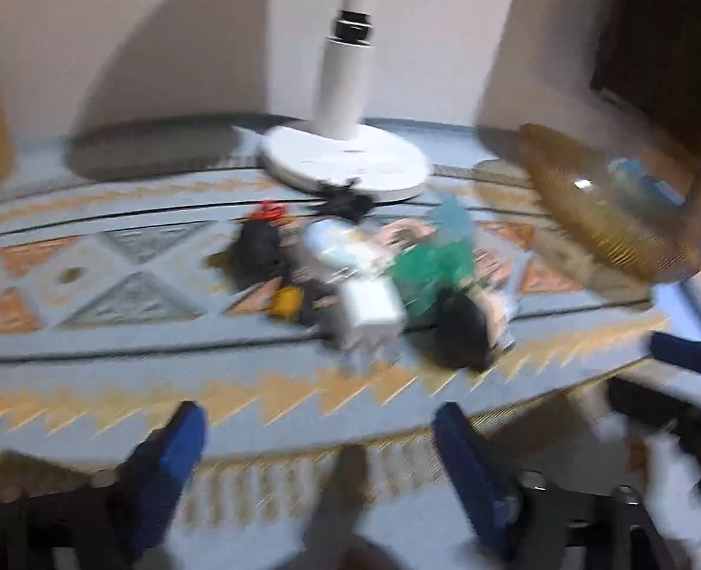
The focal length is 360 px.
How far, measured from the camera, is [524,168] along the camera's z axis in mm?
330

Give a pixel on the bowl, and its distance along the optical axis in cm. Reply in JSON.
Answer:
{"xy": [614, 201], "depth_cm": 41.3}

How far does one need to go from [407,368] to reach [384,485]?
6.3 centimetres

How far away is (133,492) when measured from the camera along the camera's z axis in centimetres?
5.9

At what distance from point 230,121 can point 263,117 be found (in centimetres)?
3.8

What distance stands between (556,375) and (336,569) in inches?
6.71

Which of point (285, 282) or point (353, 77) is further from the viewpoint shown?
point (353, 77)

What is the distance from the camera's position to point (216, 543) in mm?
102

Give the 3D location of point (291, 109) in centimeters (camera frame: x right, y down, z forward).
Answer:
(-6.4, -20.4, 37.8)

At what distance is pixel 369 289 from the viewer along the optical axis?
0.177 metres

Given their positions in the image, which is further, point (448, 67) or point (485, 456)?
point (448, 67)

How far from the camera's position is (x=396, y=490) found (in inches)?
5.24

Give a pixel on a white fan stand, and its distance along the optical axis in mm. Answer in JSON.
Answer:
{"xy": [344, 154], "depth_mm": 313}

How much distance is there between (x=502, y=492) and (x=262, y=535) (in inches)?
3.64

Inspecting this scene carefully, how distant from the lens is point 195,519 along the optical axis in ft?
0.351

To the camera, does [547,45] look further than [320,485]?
Yes

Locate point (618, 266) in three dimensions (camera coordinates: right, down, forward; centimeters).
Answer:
(25.4, -2.3, 27.2)

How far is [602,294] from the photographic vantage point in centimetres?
27.5

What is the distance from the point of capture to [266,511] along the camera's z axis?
0.117 metres
